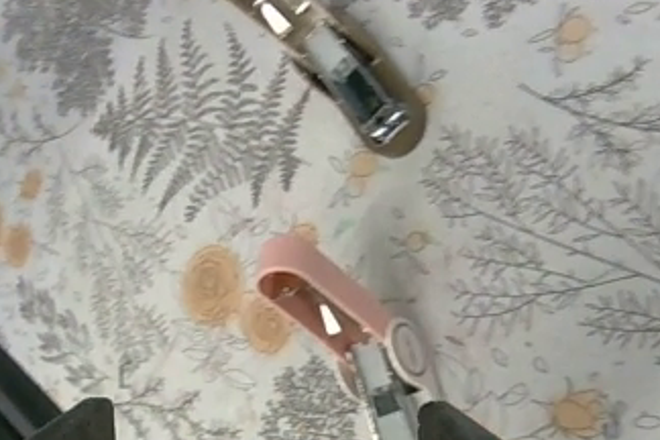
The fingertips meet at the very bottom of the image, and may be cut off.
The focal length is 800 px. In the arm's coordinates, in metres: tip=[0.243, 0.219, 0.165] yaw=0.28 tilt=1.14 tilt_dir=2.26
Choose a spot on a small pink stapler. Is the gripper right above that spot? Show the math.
Small pink stapler: pixel (386, 361)
Going straight down, the gripper lands at: (578, 414)
Error right in the picture ≈ -0.063 m
Error up in the picture ≈ 0.020 m
Picture right, in the arm's axes = (cos(yaw), sin(yaw)) = (cos(0.28), sin(0.28)) = (0.961, 0.276)
Picture up, in the arm's axes = (-sin(yaw), cos(yaw)) = (-0.276, 0.961)
Move = error right * picture right + error up * picture up = -0.063 * (0.961, 0.276) + 0.020 * (-0.276, 0.961) = (-0.066, 0.002) m
Goal = tip + move = (0.243, 0.219) + (-0.066, 0.002) = (0.177, 0.221) m
Length of the move = sqrt((-0.066)^2 + 0.002^2) = 0.066 m
Lined up (within 0.02 m)? 0.066 >= 0.02, so no
